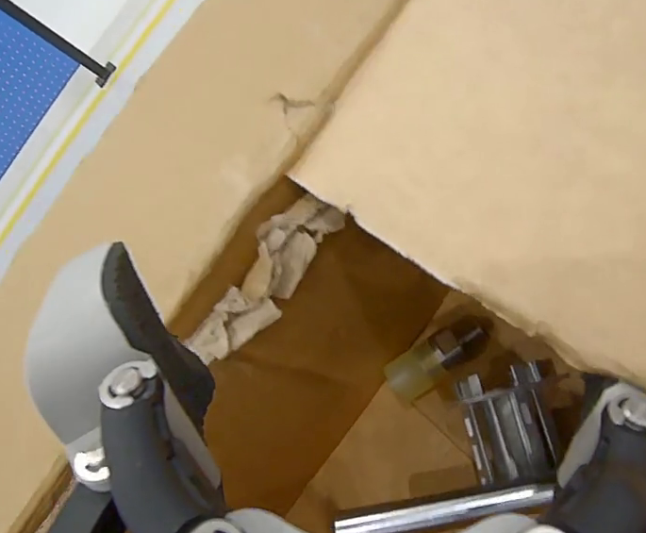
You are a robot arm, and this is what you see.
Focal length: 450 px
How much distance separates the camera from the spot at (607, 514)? 60 mm
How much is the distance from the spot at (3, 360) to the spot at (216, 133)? 142 mm
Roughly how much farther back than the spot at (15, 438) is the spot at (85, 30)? 2195 mm
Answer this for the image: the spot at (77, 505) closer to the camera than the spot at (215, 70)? yes
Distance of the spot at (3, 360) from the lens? 214 mm
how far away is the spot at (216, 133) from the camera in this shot 190 mm
